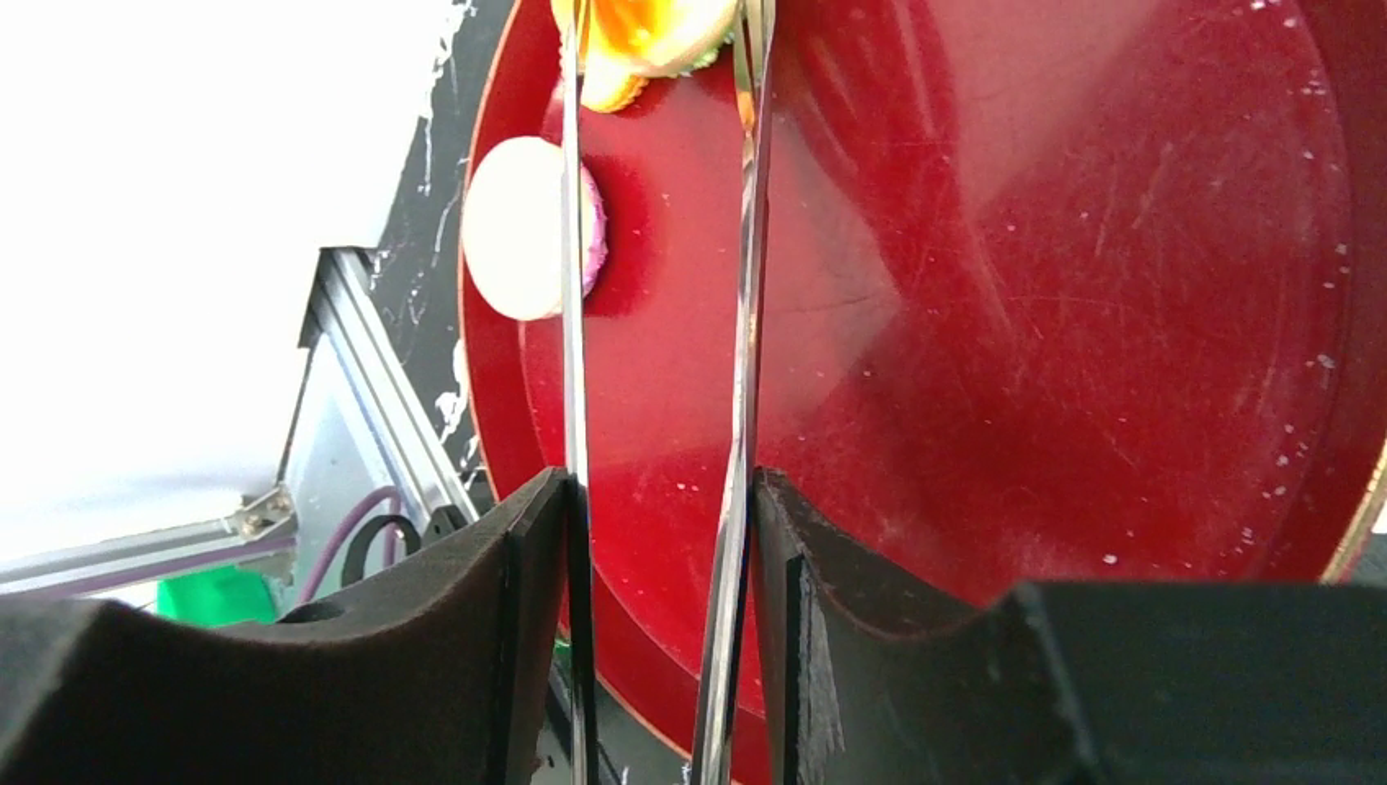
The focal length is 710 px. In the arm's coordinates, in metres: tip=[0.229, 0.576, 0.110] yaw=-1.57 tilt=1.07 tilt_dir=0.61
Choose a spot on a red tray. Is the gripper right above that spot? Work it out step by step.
Red tray: at (1077, 372)
Going straight down, the gripper lands at: (864, 445)
Offset right in the image ≈ 0.056 m
Offset up in the image ≈ 0.023 m
Image right, in the arm's axes = (cos(yaw), sin(yaw)) = (cos(-1.57), sin(-1.57)) = (0.001, -1.000)
Image up, in the arm's axes = (-sin(yaw), cos(yaw)) = (1.000, 0.001)
Move = offset right * image right + offset up * image up = 0.056 * (0.001, -1.000) + 0.023 * (1.000, 0.001) = (0.023, -0.056) m
Target = tip + move = (0.229, 0.576) + (0.023, -0.056) = (0.252, 0.520) m
Length of the move = sqrt(0.023^2 + (-0.056)^2) = 0.061 m
Lined up (within 0.02 m)? 0.061 >= 0.02, so no
